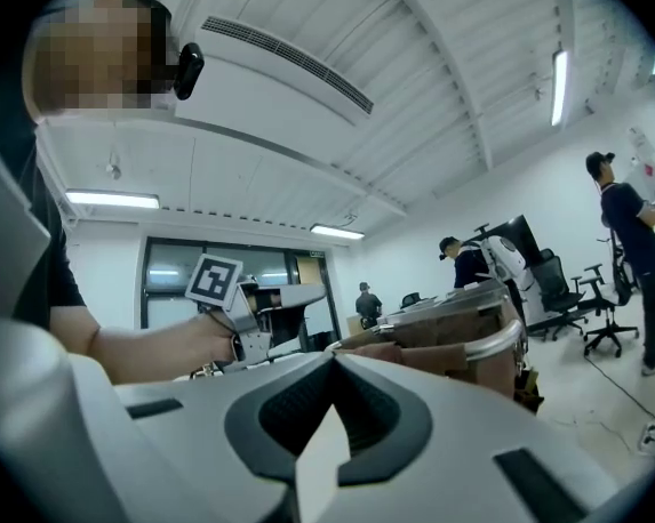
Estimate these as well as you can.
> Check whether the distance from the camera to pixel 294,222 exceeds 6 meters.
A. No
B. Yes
A. No
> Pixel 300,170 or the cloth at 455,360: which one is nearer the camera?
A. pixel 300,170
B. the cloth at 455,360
B. the cloth at 455,360
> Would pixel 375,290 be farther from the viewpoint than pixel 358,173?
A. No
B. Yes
B. Yes
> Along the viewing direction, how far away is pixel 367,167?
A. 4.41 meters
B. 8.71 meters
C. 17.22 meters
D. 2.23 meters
D. 2.23 meters
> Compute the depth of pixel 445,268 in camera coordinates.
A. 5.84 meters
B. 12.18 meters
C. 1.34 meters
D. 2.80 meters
D. 2.80 meters
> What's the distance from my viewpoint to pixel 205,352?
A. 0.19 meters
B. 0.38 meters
A. 0.19 meters
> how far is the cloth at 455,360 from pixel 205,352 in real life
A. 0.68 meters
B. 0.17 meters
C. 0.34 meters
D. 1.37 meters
C. 0.34 meters
